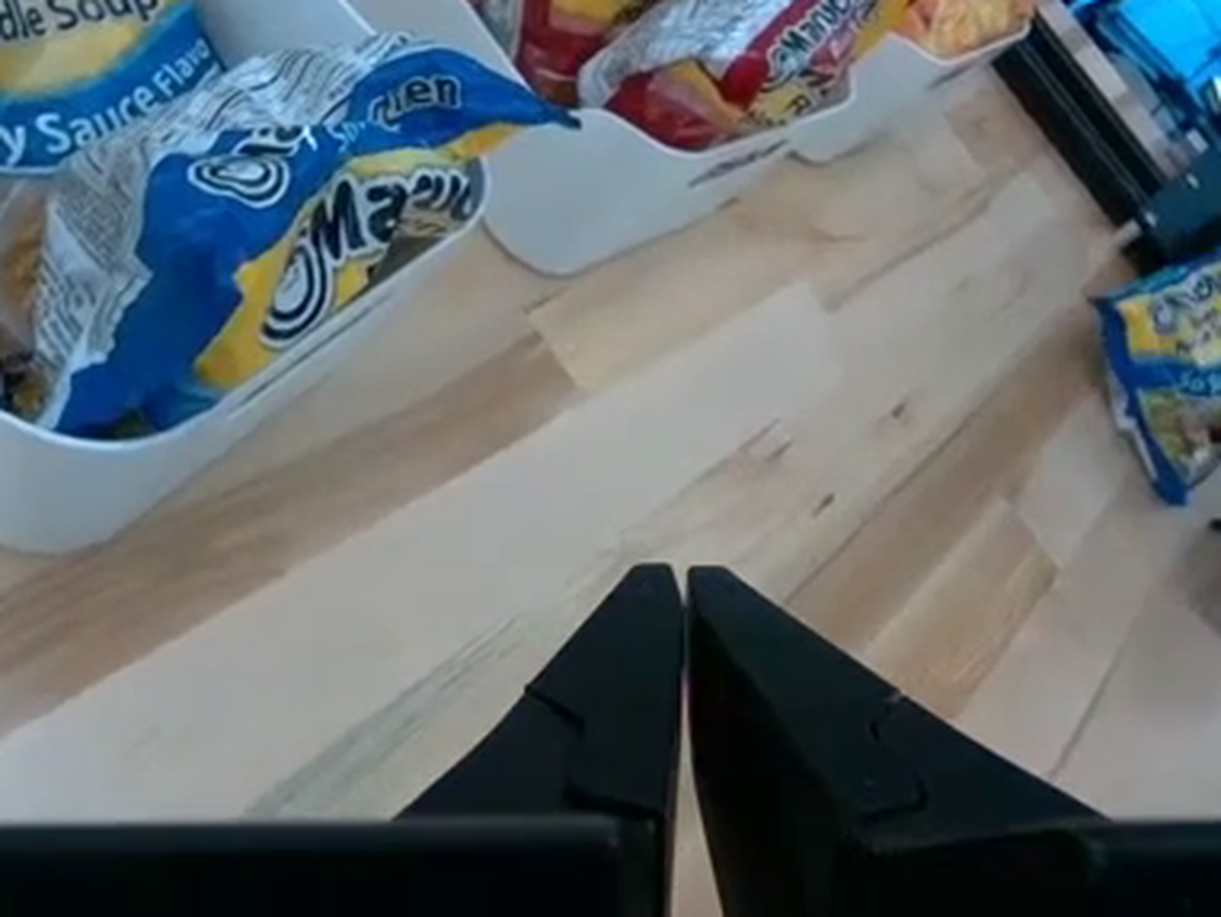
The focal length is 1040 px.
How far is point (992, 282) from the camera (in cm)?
59.0
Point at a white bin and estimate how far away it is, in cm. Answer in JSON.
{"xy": [46, 490], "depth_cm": 21.4}
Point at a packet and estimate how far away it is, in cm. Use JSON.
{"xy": [1184, 340], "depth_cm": 56.5}
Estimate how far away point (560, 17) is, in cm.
33.7
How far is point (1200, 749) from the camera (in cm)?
49.4
